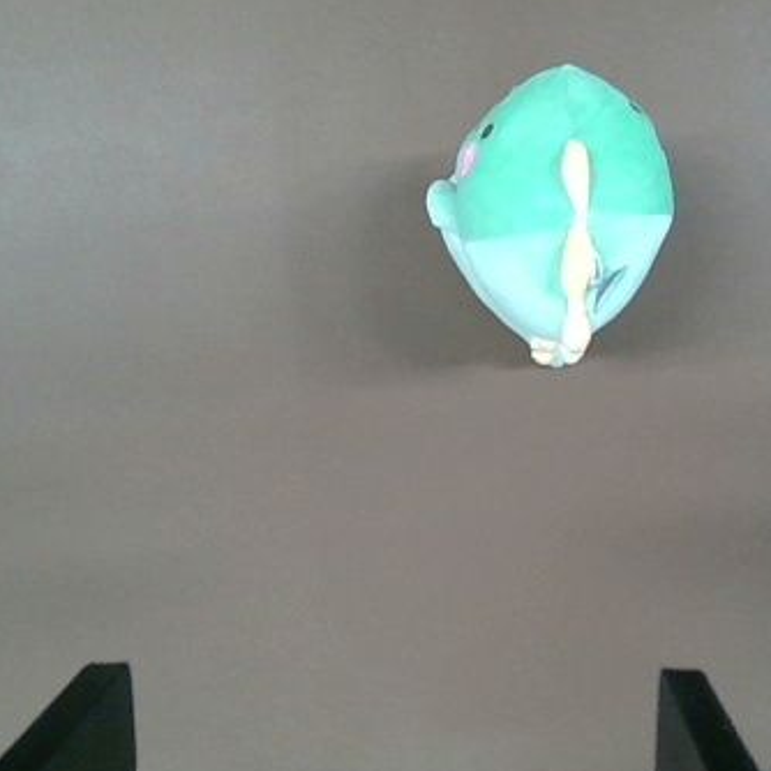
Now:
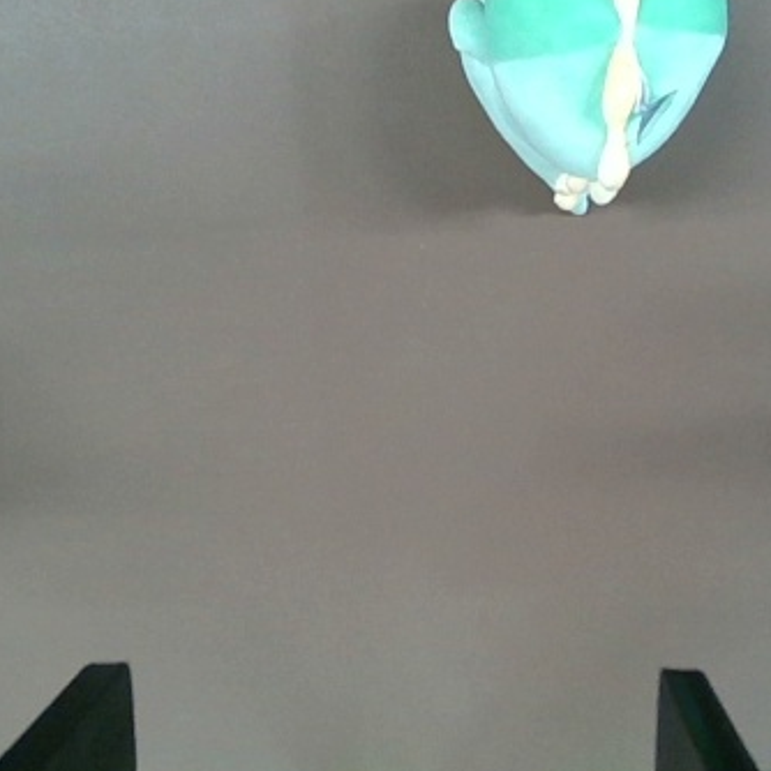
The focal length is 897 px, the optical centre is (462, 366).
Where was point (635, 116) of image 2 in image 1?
[592, 289]
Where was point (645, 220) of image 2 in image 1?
[619, 370]
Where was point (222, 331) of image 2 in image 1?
[222, 484]
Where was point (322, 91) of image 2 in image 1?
[315, 260]
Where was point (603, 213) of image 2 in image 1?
[578, 367]
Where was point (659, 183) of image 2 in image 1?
[630, 336]
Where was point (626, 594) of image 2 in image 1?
[622, 739]
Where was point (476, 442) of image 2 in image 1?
[467, 587]
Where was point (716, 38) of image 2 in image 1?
[663, 217]
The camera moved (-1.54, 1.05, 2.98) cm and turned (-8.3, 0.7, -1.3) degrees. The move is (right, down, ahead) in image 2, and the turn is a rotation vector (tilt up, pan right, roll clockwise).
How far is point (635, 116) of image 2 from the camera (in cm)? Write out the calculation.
Match in image 1: (592, 289)
Lens distortion: small
Corrected for the turn = (592, 289) rotated by (8.3, -0.7, 1.3) degrees = (587, 159)
Disparity in x = 587 − 635 = -48 px
Pixels from centre = 587 − 462 = 125 px
Depth = (focal length × move right − pixels from centre × move ahead) / disparity = (897 × (-1.54) − 125 × 2.98) / (-48) = (-1381.38 − 372.5) / (-48) = -1753.88 / (-48) = 36.5 cm
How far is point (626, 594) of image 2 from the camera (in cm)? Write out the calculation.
Match in image 1: (622, 739)
Lens distortion: small
Corrected for the turn = (622, 739) rotated by (8.3, -0.7, 1.3) degrees = (597, 597)
Disparity in x = 597 − 626 = -29 px
Pixels from centre = 597 − 462 = 135 px
Depth = (focal length × move right − pixels from centre × move ahead) / disparity = (897 × (-1.54) − 135 × 2.98) / (-29) = (-1381.38 − 402.3) / (-29) = -1783.68 / (-29) = 61.5 cm
